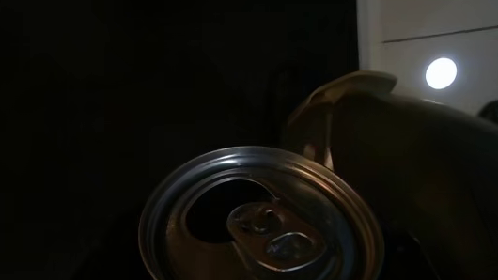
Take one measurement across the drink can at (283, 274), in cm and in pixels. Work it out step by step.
True span ~ 4.3 cm
Edge pixels: (150, 274), (378, 274)
Span in pixels = 378 - 150 = 228 px
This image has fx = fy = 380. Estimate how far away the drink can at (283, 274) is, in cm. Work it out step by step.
Depth = focal length * true span / span in pixels = 380 * 4.3 / 228 = 7.2 cm
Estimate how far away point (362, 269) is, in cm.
7.3
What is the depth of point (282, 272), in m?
0.07
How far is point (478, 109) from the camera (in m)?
0.54
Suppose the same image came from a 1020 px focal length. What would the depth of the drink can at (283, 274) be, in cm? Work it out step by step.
Depth = focal length * true span / span in pixels = 1020 * 4.3 / 228 = 19.2 cm
